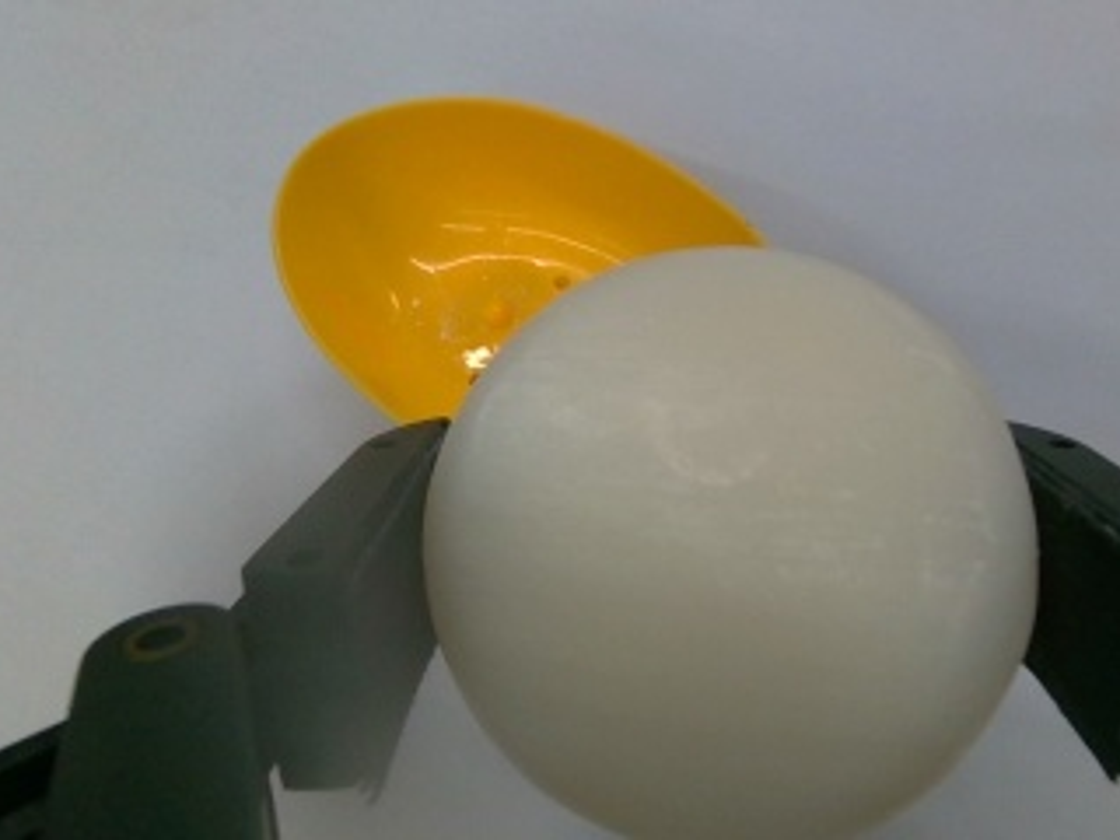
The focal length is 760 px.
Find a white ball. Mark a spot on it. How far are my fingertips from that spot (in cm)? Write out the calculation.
Where the fingertips would meet: at (706, 463), depth ≈ 11.2 cm
White ball: at (733, 516), depth ≈ 7.1 cm
Forward = object depth − fingertip depth = 7.1 − 11.2 = -4.1 cm
Right of the fingertips ≈ -0.1 cm
Down from the fingertips ≈ 0.3 cm
Total distance = √(forward² + right² + down²) = √((-4.1)² + (-0.1)² + 0.3²) = 4.1 cm
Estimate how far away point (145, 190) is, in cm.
24.0
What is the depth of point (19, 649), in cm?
19.5
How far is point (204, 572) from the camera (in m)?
0.198
